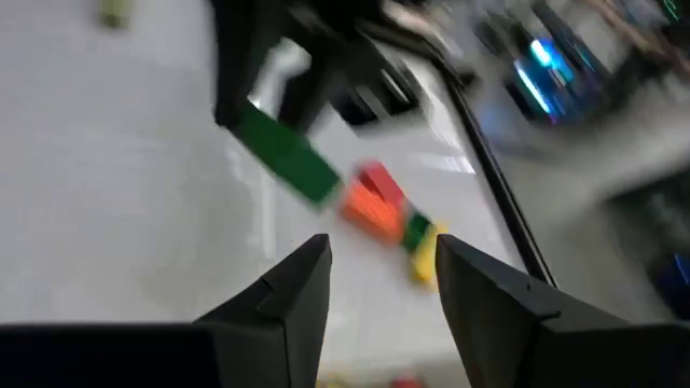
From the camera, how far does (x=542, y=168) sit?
290.5 centimetres

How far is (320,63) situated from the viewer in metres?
0.18

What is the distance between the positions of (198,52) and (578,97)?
3794mm

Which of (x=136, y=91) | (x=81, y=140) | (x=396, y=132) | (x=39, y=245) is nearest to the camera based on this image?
(x=39, y=245)

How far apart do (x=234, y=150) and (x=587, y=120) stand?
4217mm

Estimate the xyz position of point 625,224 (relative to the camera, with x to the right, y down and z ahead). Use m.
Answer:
(2.356, 0.256, 2.919)

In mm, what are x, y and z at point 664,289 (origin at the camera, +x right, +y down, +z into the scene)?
(2248, 671, 2449)

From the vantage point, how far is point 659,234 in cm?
292.1

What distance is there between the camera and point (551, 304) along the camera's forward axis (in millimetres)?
63

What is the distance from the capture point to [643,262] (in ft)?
8.70

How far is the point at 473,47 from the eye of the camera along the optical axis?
3781 millimetres

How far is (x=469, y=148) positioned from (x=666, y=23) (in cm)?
365.4

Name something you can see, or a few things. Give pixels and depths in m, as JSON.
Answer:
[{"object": "green bar", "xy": [287, 158], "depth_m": 0.123}]

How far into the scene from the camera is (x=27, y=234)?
0.755 ft

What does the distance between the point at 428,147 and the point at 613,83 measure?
3.76 meters

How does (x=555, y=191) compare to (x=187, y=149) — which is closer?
(x=187, y=149)

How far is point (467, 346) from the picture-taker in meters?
0.08

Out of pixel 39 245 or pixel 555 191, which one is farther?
pixel 555 191
